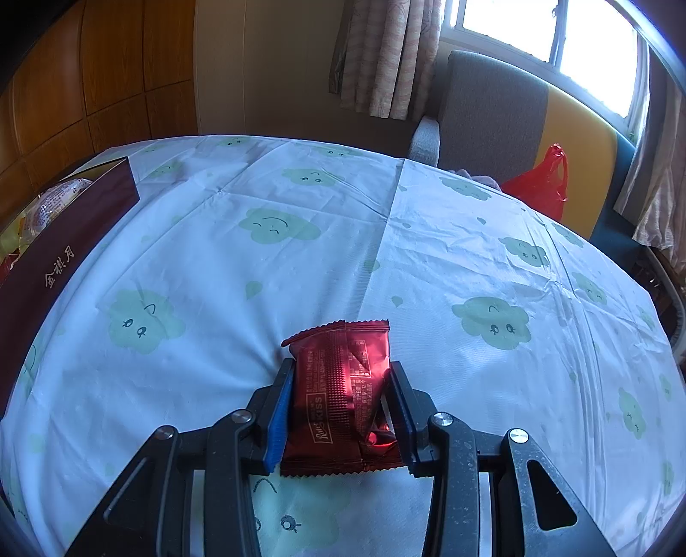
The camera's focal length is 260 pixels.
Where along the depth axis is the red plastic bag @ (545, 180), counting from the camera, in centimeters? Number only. 42.3
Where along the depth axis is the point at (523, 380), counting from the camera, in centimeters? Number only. 12.8
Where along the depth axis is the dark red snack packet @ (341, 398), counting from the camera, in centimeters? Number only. 9.5
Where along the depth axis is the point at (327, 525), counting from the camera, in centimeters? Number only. 7.5
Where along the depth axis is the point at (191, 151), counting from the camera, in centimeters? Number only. 31.7
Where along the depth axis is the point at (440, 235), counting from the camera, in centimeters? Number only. 21.3
